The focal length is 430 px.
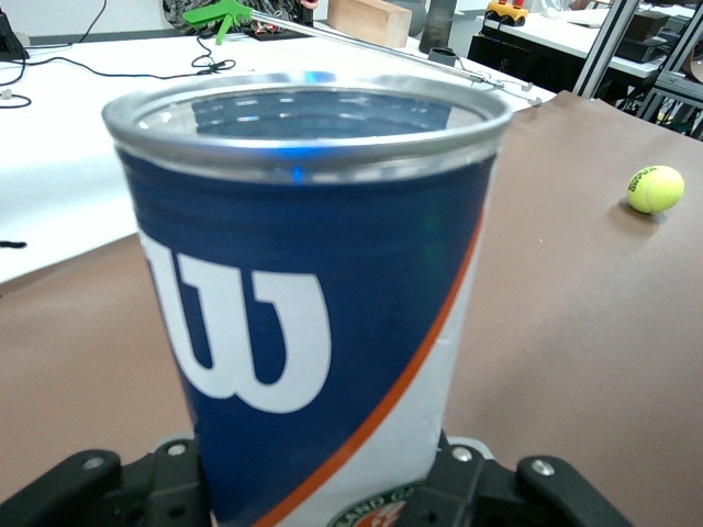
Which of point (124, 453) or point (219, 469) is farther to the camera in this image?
point (124, 453)

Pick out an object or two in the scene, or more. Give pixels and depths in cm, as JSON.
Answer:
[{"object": "can", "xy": [319, 298], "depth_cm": 7.0}]

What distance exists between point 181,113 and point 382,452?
0.092 m

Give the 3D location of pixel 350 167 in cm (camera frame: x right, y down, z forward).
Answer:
(-0.1, -1.4, 6.1)

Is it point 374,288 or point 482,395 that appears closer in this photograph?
point 374,288

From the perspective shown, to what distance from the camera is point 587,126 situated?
0.893m

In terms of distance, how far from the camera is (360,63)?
40.78 inches

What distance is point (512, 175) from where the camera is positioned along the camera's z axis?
673 mm

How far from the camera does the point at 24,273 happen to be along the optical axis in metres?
0.387

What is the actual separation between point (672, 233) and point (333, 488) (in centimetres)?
69.0

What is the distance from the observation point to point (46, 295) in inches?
14.58

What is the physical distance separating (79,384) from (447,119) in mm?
327

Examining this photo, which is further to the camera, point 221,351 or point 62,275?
point 62,275

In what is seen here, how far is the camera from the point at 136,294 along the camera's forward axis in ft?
1.263

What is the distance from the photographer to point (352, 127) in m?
0.123

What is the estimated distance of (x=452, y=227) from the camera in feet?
0.239

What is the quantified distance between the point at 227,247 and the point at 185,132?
0.051 metres

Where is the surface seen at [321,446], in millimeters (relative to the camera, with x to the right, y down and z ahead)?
(-7, 36, 85)
